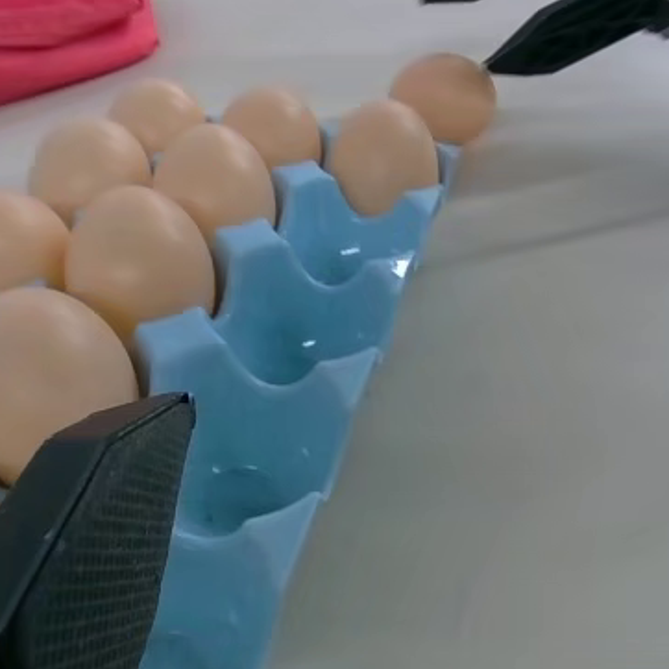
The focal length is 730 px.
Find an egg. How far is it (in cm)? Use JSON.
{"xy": [383, 156], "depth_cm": 26.6}
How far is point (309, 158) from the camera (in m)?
0.281
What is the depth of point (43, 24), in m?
0.409
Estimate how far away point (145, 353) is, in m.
0.185
